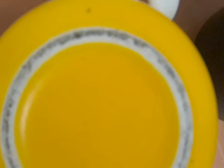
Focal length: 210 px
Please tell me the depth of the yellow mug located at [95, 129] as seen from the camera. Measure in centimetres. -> 6 cm.
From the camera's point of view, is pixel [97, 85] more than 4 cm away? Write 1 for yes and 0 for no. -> 1
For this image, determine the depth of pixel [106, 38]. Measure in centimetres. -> 7 cm.
